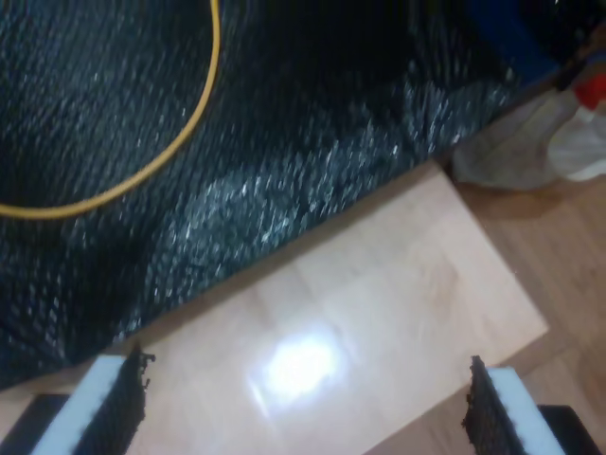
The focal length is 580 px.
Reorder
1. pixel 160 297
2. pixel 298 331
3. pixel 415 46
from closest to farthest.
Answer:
pixel 160 297 < pixel 298 331 < pixel 415 46

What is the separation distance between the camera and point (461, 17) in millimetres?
557

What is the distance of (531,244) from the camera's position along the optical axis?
80.3 cm

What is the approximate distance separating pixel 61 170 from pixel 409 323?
0.321 meters

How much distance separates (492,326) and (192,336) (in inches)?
10.34

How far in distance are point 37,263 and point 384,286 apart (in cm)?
28.8

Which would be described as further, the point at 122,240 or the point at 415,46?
the point at 415,46

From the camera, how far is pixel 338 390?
48.6 centimetres

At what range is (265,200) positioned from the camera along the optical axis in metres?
0.486

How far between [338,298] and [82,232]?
0.220 metres

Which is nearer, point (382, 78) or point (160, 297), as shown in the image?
point (160, 297)

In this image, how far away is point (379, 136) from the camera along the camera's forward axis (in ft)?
1.682

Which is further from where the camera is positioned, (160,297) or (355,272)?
(355,272)

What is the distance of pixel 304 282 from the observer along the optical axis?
20.08 inches

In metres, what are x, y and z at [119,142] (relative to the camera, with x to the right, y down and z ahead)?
(-0.159, -0.069, 0.486)

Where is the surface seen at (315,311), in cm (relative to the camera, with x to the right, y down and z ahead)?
(0.5, 7.5, 50.4)

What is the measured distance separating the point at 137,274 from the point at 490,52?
379 millimetres

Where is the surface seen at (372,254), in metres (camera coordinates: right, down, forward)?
(0.057, 0.026, 0.523)

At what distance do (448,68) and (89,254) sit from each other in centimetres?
35.6

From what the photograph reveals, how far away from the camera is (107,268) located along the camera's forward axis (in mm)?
460

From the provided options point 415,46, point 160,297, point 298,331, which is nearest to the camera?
point 160,297

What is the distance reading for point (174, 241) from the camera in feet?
1.543

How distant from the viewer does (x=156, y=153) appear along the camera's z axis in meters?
0.489
